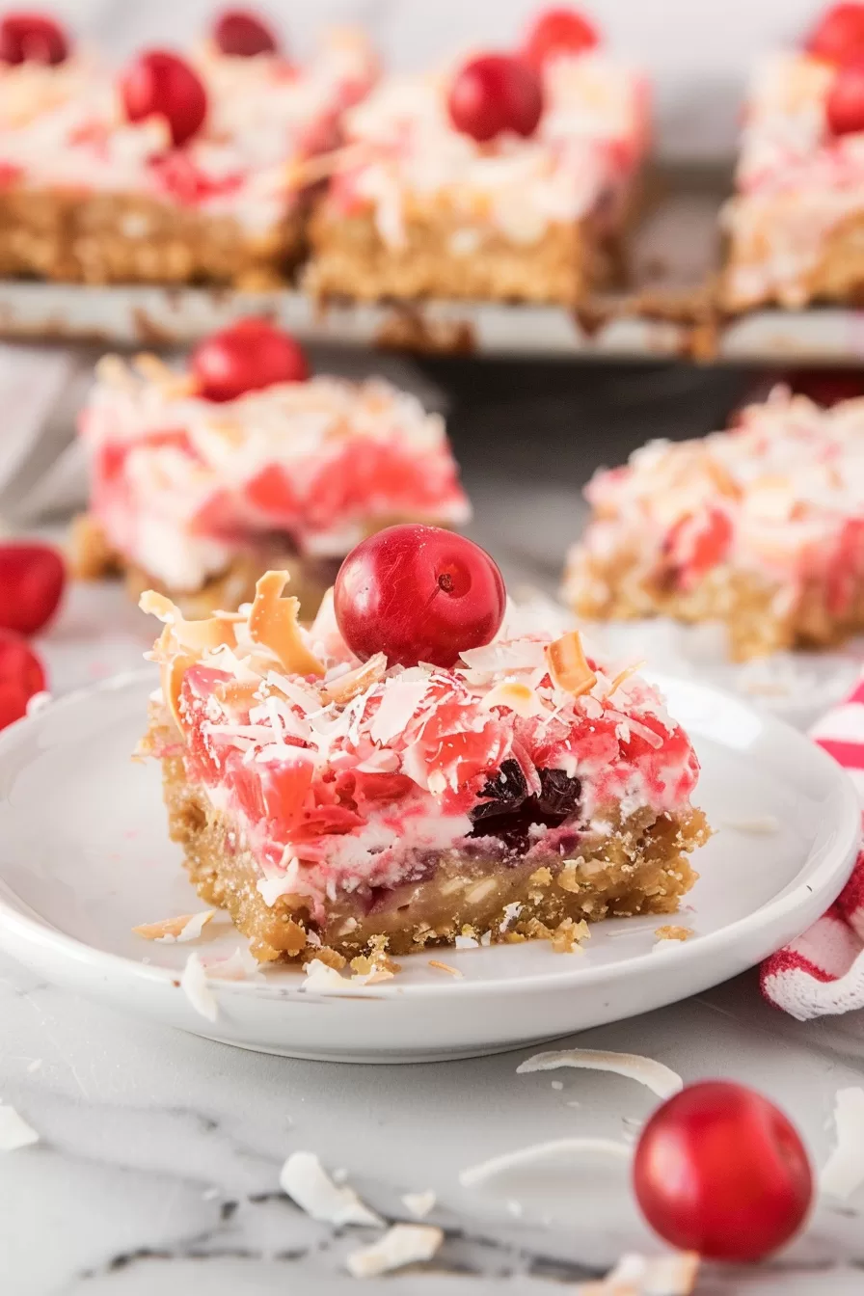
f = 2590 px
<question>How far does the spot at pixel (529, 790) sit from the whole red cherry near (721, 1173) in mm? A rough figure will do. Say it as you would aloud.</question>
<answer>sixty-five millimetres</answer>
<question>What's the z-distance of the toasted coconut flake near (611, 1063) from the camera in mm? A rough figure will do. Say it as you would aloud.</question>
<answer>three hundred thirty-seven millimetres</answer>
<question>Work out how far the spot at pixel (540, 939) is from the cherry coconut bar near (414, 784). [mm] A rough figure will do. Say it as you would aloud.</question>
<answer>twenty-eight millimetres</answer>
